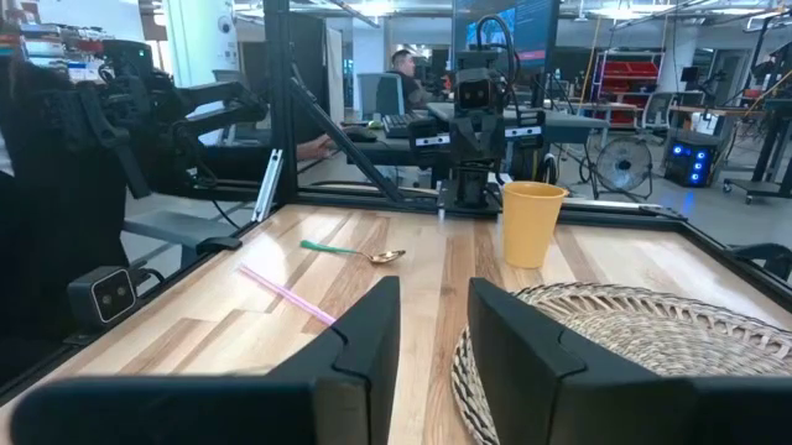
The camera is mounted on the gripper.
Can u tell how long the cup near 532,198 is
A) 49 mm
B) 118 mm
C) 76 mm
B) 118 mm
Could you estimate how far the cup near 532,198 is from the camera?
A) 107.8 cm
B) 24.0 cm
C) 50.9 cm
C) 50.9 cm
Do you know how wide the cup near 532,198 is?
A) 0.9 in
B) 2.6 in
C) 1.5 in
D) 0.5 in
B) 2.6 in
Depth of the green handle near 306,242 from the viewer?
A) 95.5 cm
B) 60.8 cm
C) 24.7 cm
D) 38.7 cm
B) 60.8 cm
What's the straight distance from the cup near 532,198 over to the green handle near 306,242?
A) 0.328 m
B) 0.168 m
A) 0.328 m
